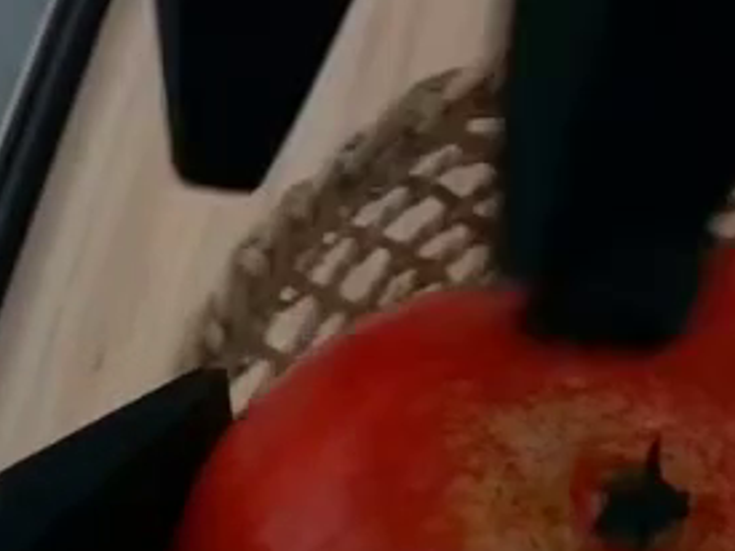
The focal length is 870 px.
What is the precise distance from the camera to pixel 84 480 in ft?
0.250

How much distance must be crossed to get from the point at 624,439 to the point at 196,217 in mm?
398

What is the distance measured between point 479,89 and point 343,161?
38mm

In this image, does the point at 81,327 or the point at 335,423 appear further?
the point at 81,327

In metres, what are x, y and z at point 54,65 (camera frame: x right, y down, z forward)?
(-0.173, -0.117, 0.498)

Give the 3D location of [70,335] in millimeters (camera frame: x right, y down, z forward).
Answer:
(-149, 30, 452)

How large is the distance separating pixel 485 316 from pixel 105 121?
44.4 cm

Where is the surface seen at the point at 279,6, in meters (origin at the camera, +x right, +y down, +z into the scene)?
(-0.012, -0.036, 0.118)

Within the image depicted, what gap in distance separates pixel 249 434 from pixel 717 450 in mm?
42

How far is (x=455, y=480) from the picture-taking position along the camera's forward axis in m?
0.071

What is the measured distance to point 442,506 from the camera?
0.230 ft

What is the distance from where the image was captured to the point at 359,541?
0.230 ft

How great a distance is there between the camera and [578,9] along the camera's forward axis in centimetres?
5.6

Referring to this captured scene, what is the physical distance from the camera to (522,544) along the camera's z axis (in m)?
0.068

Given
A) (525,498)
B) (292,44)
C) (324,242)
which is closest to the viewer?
(525,498)

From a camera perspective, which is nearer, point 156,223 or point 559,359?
point 559,359

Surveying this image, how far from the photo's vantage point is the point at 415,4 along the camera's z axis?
0.454m

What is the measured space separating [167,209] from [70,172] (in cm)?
6.6

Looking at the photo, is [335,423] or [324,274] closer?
[335,423]

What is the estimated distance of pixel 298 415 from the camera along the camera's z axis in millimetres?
80

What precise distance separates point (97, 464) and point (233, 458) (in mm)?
12

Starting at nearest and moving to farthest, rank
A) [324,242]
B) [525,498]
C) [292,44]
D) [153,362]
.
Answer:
1. [525,498]
2. [292,44]
3. [324,242]
4. [153,362]

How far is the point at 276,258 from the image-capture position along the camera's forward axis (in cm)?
21.9
